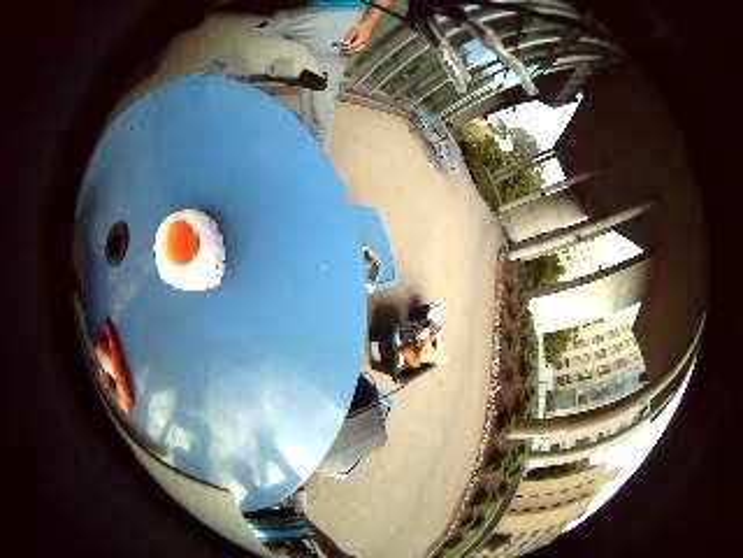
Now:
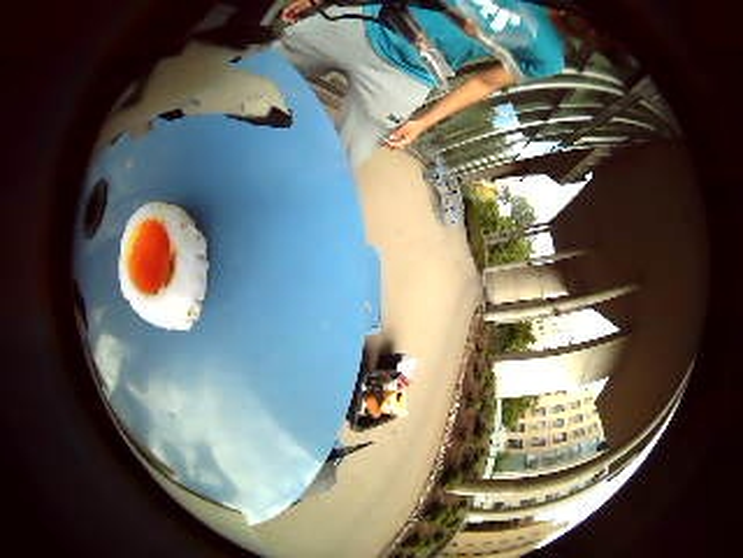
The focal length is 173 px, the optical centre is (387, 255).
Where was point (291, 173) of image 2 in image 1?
[266, 160]
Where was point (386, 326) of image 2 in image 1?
[408, 280]
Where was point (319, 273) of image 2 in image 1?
[309, 227]
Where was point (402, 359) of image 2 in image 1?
[431, 308]
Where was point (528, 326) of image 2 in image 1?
[555, 258]
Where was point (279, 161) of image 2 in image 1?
[254, 155]
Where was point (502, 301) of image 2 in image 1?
[523, 237]
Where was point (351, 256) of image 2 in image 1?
[336, 210]
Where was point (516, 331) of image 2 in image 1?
[544, 265]
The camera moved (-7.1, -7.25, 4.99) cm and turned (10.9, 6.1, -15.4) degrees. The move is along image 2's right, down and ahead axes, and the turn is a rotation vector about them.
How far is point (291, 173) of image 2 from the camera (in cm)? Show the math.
In image 1: (266, 160)
Lens distortion: too large to triangulate
Depth ~ 26.4 cm
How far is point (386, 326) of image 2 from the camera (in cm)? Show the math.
In image 1: (408, 280)
Lens distortion: small
With the camera's turn undone = (408, 280) rotated by (-10.9, -6.1, 15.4) degrees = (378, 317)
Shift in y = 317 - 326 = -9 px, too small to triangulate
Depth ~ 161.2 cm
